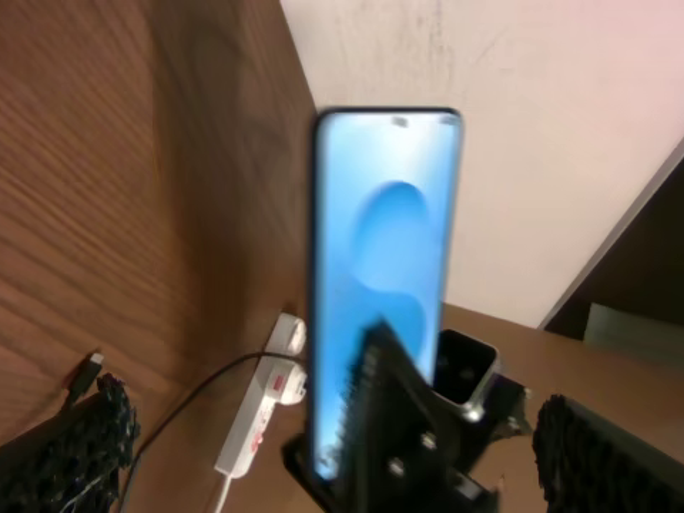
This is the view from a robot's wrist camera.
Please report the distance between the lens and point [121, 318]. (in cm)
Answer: approx. 33.6cm
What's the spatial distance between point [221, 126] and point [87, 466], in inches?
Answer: approx. 13.4in
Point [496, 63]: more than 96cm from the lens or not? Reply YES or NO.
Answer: NO
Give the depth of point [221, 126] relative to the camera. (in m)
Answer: approx. 0.383m
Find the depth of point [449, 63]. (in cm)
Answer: approx. 40.5cm
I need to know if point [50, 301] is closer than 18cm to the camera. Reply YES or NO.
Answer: NO
